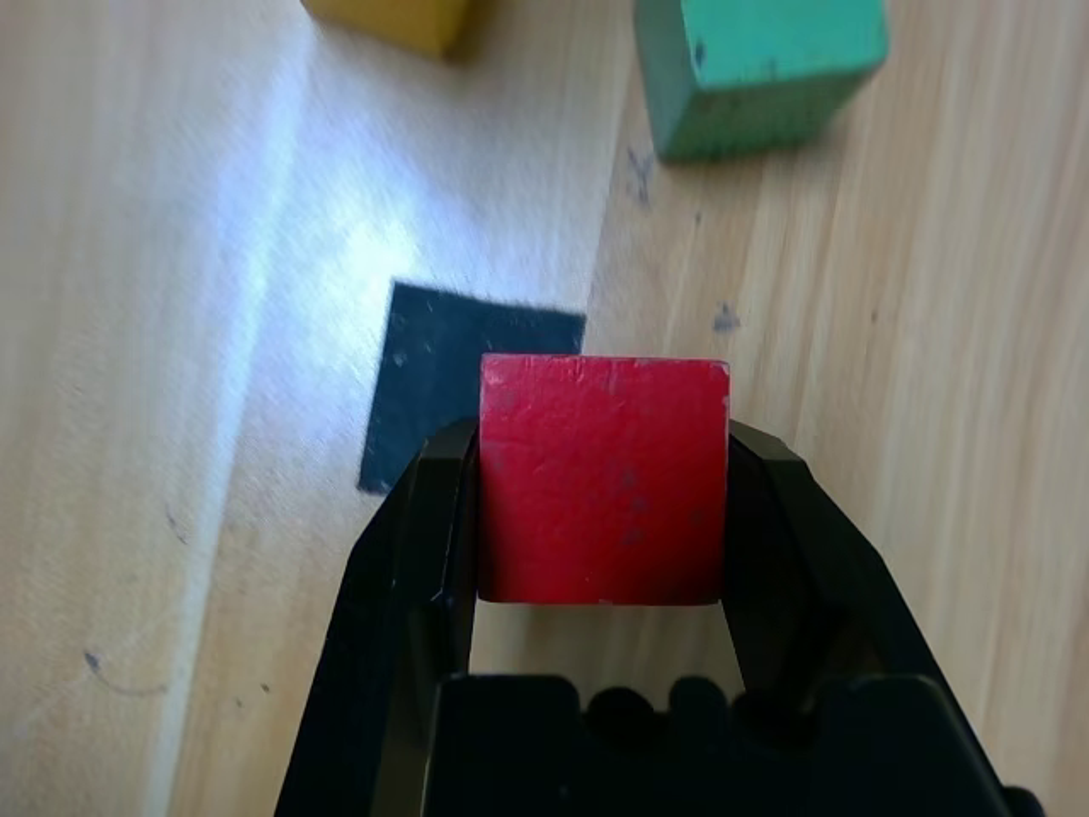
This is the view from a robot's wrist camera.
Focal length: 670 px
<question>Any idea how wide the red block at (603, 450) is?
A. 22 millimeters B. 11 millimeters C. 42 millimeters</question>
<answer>C</answer>
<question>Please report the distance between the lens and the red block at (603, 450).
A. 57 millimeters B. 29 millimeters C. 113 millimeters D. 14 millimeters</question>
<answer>C</answer>
